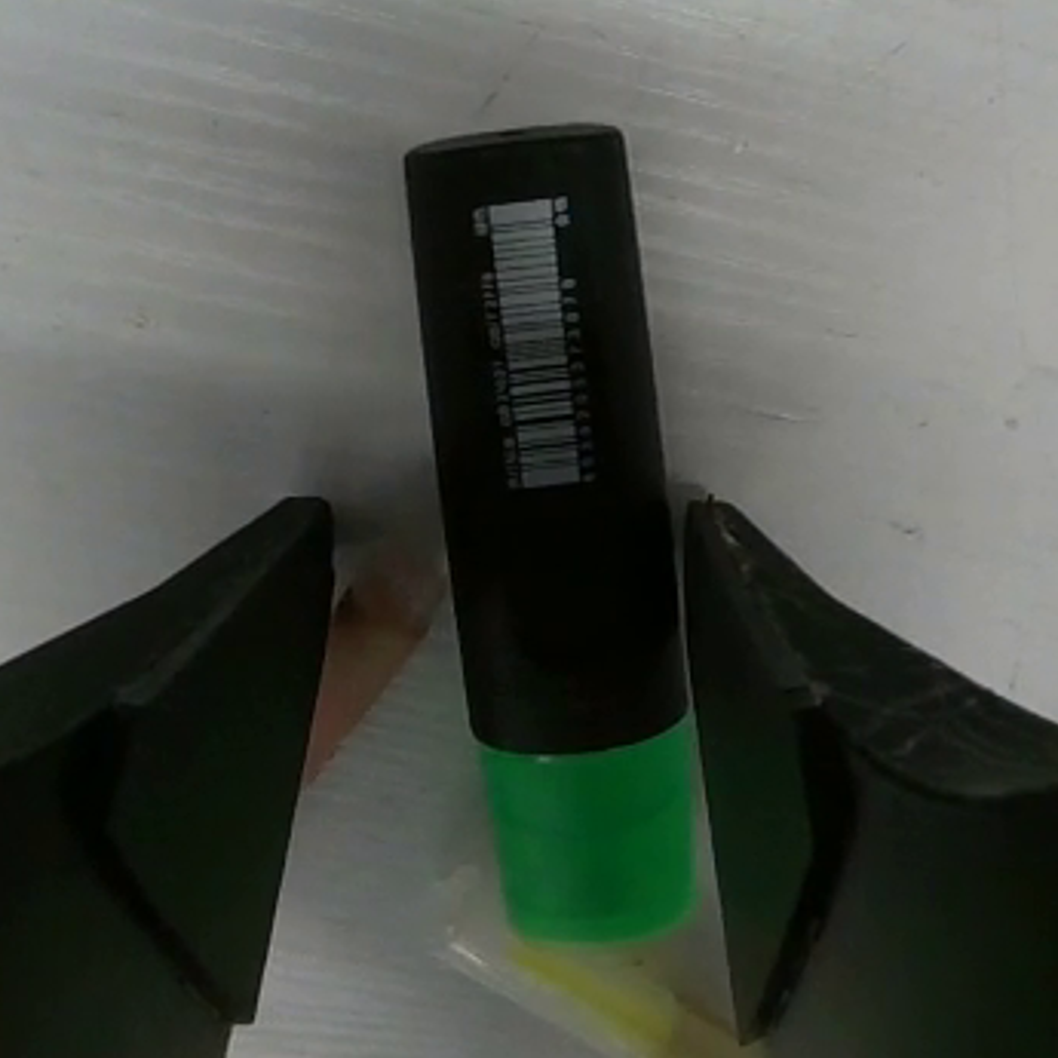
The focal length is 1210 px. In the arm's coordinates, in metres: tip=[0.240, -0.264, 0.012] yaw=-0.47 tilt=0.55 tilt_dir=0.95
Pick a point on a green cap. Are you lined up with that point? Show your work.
Green cap: pixel (593, 841)
Going straight down, the gripper lands at: (500, 524)
Error right in the picture ≈ 0.009 m
Error up in the picture ≈ -0.028 m
Picture right, in the arm's axes = (cos(yaw), sin(yaw)) = (cos(-0.47), sin(-0.47)) = (0.892, -0.453)
Picture up, in the arm's axes = (-sin(yaw), cos(yaw)) = (0.453, 0.892)
Move = error right · picture right + error up · picture up = 0.009 · (0.892, -0.453) + (-0.028) · (0.453, 0.892) = (-0.005, -0.029) m
New position = tip + move = (0.240, -0.264) + (-0.005, -0.029) = (0.235, -0.293) m
Distance to move = √((-0.005)² + (-0.029)²) = 0.029 m
Lined up (within 0.02 m)? 0.029 ≥ 0.02, so no
